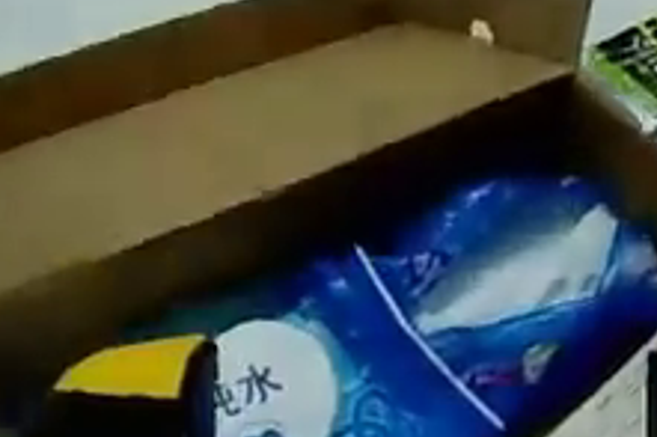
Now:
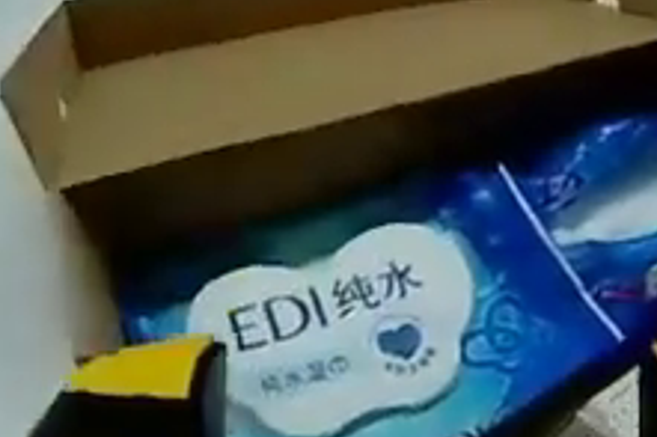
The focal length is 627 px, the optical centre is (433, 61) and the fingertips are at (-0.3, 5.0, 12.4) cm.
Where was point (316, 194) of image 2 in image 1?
[172, 296]
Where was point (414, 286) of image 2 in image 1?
[275, 390]
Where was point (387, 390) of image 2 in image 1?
out of view
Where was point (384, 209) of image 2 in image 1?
[240, 307]
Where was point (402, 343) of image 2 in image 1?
out of view
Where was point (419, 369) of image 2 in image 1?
out of view
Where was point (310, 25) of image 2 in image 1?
[179, 92]
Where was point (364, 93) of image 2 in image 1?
[226, 180]
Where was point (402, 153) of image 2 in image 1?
[261, 238]
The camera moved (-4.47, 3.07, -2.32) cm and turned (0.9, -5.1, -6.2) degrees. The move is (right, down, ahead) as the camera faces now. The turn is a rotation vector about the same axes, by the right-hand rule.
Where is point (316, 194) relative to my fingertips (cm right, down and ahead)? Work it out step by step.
Same point in image 1: (172, 296)
Lens distortion: too large to triangulate
Depth by eye: about 23.8 cm
Right of the camera: about -4.6 cm
Down from the camera: about 5.2 cm
From the fingertips = (right, down, depth) - fingertips = (-4.6, 5.2, 23.8) - (-0.3, 5.0, 12.4) = (-4.3, 0.2, 11.4) cm
Would the fingertips close on that exact spot? no
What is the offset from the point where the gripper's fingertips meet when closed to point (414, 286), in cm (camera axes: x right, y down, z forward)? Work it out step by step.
Same point in image 1: (275, 390)
Lens distortion: too large to triangulate
Depth by eye: about 22.6 cm
Right of the camera: about -0.7 cm
Down from the camera: about 8.5 cm
From the fingertips = (right, down, depth) - fingertips = (-0.7, 8.5, 22.6) - (-0.3, 5.0, 12.4) = (-0.4, 3.5, 10.2) cm
Would the fingertips close on that exact spot? no
